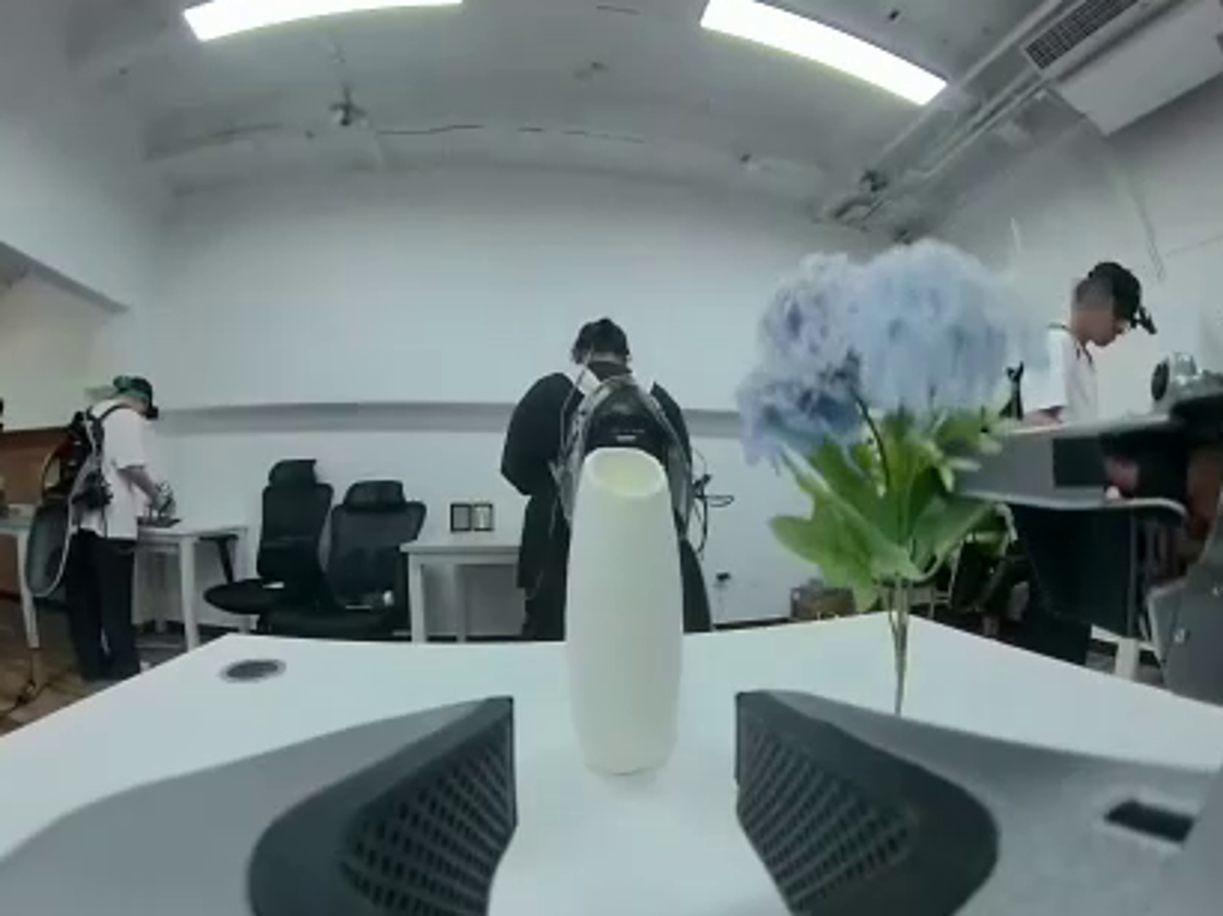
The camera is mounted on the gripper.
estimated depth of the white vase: 245mm.
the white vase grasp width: 64mm.
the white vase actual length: 194mm.
